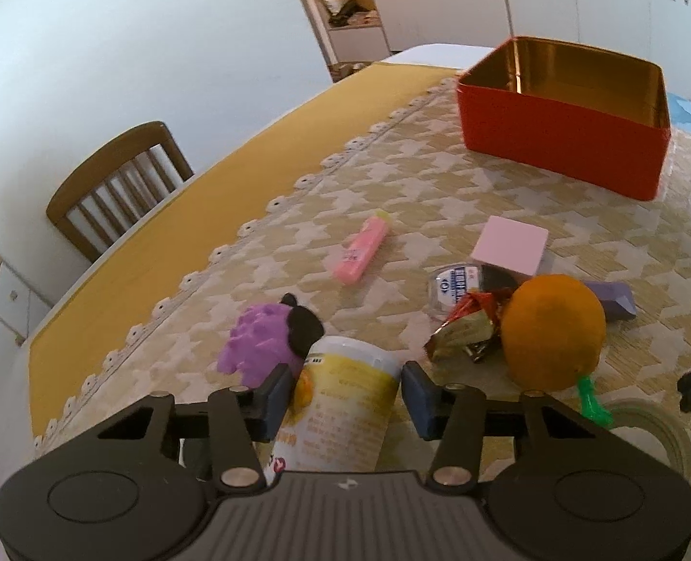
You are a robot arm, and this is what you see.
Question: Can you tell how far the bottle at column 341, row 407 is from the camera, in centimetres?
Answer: 11.9 centimetres

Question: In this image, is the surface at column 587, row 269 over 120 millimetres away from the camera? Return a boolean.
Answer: True

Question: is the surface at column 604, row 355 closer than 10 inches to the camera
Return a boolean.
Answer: True

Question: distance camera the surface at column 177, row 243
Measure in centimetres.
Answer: 33.8 centimetres

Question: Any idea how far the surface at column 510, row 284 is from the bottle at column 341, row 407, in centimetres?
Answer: 12.2 centimetres

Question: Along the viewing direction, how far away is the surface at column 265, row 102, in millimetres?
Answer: 1096 millimetres

